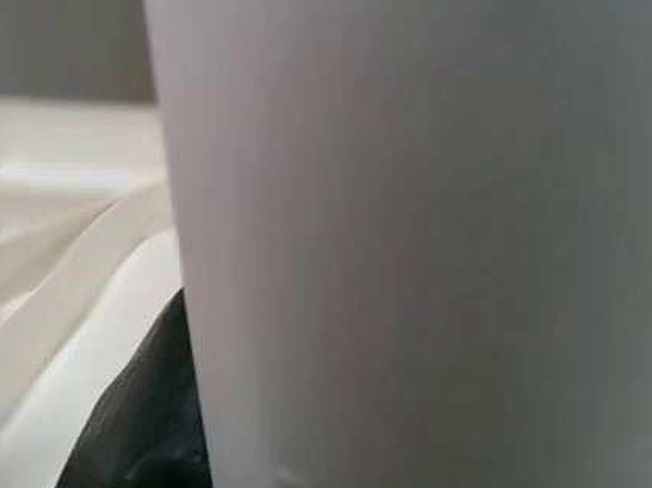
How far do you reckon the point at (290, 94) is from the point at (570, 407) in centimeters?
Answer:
The distance is about 3.8 centimetres.
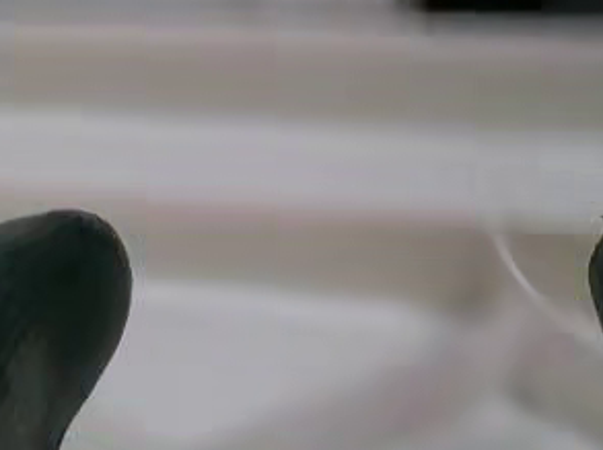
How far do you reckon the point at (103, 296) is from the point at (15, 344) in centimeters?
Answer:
The distance is about 1.9 centimetres.
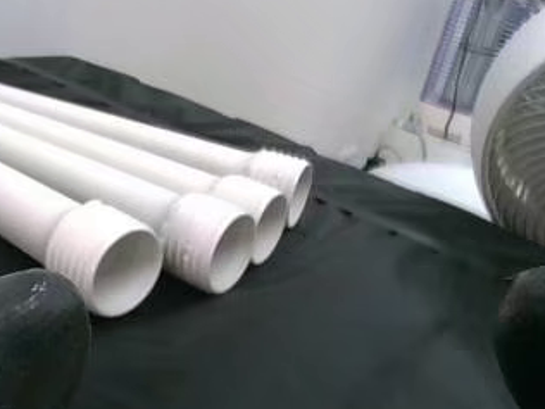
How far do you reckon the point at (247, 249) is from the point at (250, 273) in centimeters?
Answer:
The distance is about 2.3 centimetres.
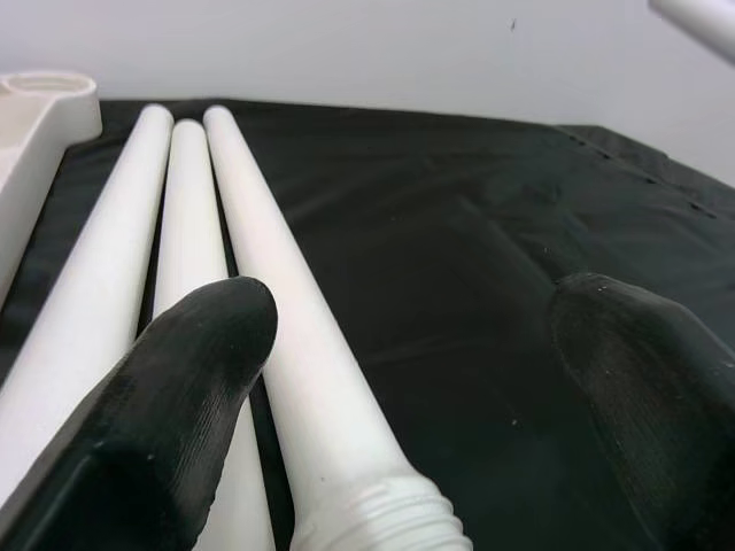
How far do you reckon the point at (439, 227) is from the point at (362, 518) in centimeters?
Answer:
The distance is about 23.0 centimetres.
